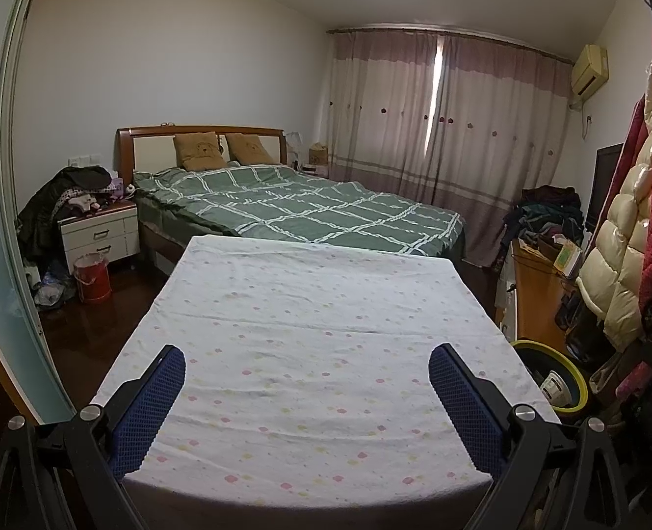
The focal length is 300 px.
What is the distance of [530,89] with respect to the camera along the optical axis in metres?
2.195

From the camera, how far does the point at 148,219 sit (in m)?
1.737

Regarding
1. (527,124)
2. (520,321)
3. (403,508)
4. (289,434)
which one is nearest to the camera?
(403,508)

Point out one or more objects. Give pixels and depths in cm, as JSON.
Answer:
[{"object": "table", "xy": [306, 316], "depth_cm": 48.0}, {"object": "green checked cover", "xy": [297, 203], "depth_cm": 190.8}, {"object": "white nightstand", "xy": [98, 233], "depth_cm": 154.6}, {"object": "red bucket", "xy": [93, 277], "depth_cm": 141.7}]

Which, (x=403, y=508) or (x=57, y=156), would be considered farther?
(x=57, y=156)

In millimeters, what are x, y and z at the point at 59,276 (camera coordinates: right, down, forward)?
(-1689, 69, 1363)

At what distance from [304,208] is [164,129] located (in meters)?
1.430

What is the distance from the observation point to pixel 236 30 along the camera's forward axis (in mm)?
2215

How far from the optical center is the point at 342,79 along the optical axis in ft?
10.797

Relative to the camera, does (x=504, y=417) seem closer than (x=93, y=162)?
Yes

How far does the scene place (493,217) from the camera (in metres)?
2.791

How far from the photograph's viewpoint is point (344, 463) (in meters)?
0.253

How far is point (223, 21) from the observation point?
2.062 metres

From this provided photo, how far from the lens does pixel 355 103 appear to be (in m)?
3.306

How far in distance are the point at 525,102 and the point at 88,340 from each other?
13.403 ft

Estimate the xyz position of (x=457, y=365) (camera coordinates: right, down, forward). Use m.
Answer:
(0.046, 0.035, 0.094)

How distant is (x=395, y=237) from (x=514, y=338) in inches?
30.32

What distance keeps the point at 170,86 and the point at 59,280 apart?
1773mm
